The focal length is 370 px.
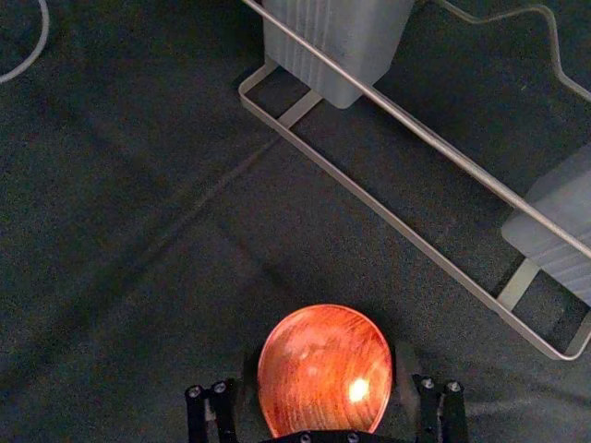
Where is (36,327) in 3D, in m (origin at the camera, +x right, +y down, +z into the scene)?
(-0.140, 0.057, 0.195)

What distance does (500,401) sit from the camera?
18.7 cm

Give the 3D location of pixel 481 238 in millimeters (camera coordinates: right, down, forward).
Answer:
(110, 9, 213)

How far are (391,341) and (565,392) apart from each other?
0.304ft

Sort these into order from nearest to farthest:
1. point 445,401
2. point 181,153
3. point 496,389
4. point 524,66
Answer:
point 445,401, point 496,389, point 181,153, point 524,66

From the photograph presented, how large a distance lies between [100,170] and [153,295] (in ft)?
0.279

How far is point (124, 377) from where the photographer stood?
0.619 feet

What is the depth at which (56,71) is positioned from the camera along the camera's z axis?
0.240m

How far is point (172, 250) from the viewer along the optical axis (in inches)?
8.12

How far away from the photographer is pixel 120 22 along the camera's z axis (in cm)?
25.6

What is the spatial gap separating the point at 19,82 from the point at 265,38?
17.0 centimetres

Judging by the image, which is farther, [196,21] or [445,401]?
[196,21]

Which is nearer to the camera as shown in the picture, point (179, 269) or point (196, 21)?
point (179, 269)

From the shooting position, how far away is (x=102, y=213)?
212mm

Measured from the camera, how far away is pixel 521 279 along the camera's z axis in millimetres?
203

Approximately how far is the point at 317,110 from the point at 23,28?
210mm

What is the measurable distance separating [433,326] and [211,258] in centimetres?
12.8

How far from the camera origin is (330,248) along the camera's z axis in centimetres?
20.9

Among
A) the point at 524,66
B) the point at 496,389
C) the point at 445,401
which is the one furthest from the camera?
the point at 524,66

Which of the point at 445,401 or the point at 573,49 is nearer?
the point at 445,401

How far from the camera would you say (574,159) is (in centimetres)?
14.1

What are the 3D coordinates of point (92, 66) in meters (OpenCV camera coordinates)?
(-0.135, -0.105, 0.242)

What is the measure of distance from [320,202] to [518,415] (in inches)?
6.01
